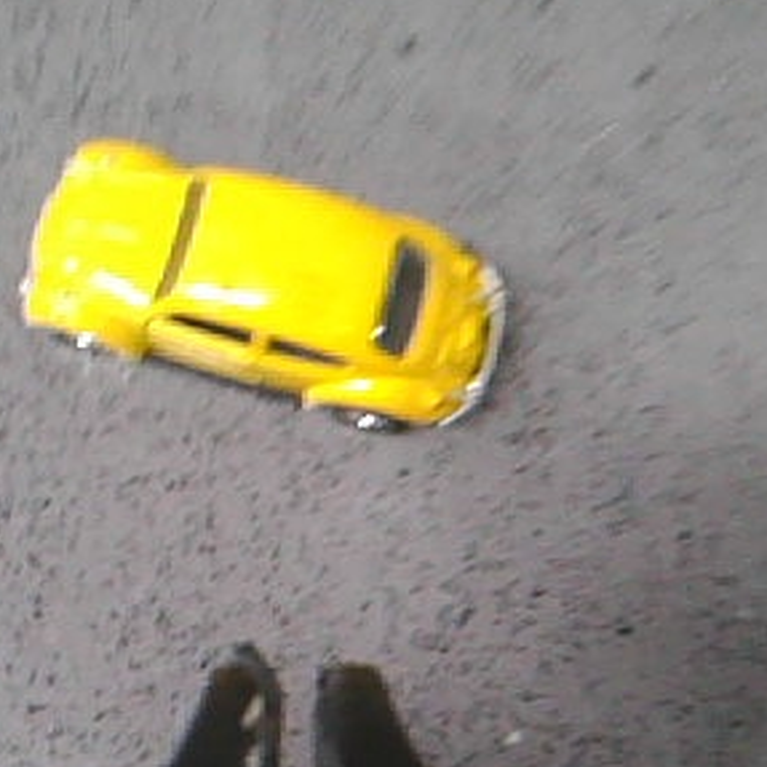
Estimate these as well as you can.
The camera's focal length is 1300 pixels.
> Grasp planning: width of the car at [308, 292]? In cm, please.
roughly 4.5cm
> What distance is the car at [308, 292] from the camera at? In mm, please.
roughly 274mm
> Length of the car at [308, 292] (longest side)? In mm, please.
roughly 108mm
